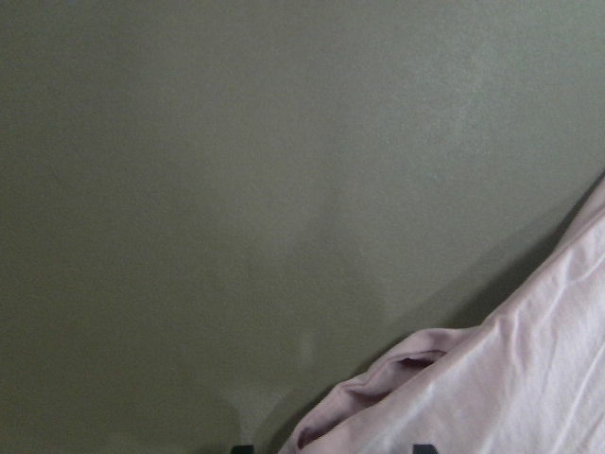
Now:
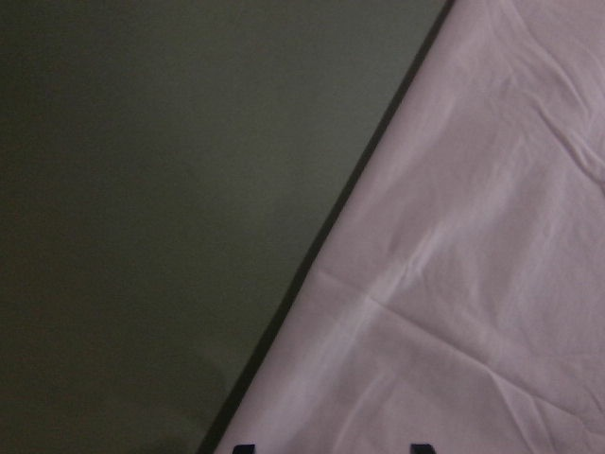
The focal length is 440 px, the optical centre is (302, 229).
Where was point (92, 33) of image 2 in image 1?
out of view
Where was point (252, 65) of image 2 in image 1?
[137, 30]
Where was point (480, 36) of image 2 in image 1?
out of view
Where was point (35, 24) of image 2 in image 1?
out of view
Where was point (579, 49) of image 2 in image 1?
out of view
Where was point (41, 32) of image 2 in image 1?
out of view
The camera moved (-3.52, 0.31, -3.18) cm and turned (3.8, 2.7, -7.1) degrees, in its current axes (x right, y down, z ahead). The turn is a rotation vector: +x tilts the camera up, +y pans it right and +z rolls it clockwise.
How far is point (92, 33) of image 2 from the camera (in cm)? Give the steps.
Same point in image 1: out of view, so can't triangulate
Depth by eye ≈ 17.0 cm
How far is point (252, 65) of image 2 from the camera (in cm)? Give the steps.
Same point in image 1: (137, 30)
Lens distortion: small
Corrected for the turn = (137, 30) rotated by (-3.8, -2.7, 7.1) degrees = (142, 41)
Disparity in x = 142 - 252 = -110 px
Pixels from centre = 142 - 302 = -160 px
Depth = (focal length * move right - pixels from centre * move ahead) / disparity = (440 * (-3.52) - (-160) * (-3.18)) / (-110) = (-1548.8 - 508.8) / (-110) = -2057.6 / (-110) = 18.7 cm
